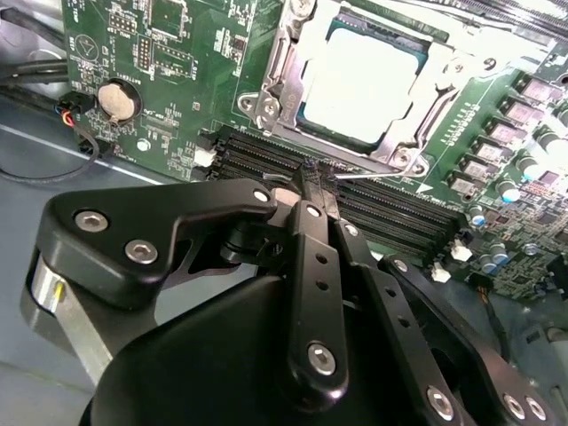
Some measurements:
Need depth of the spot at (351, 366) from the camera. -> Approximately 7.3 centimeters
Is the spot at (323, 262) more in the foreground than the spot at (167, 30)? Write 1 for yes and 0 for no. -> 1
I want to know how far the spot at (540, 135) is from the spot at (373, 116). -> Approximately 7.7 centimeters
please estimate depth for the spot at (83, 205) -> Approximately 7.4 centimeters
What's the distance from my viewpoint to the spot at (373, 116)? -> Approximately 16.2 centimeters
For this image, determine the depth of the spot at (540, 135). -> Approximately 16.0 centimeters
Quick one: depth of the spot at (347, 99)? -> Approximately 15.9 centimeters
